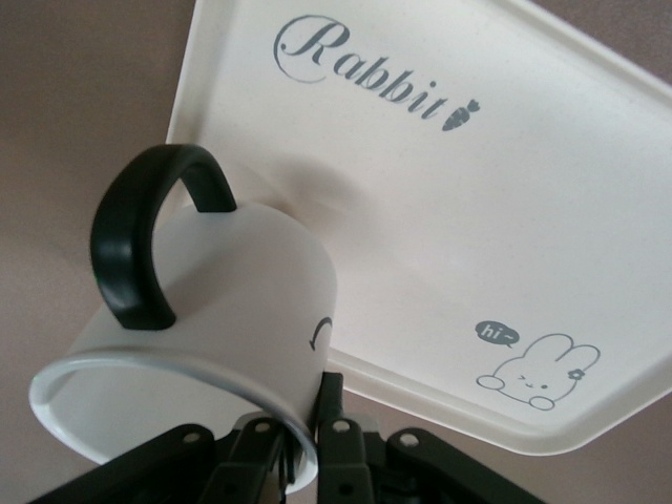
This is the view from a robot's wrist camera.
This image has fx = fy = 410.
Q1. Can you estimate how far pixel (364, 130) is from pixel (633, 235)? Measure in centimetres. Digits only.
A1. 13.8

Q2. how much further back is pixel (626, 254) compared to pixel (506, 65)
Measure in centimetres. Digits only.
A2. 4.2

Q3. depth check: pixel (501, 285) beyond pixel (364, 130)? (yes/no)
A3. yes

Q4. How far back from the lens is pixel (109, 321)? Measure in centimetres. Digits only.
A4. 11.2

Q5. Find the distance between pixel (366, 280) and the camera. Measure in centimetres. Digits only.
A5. 22.3

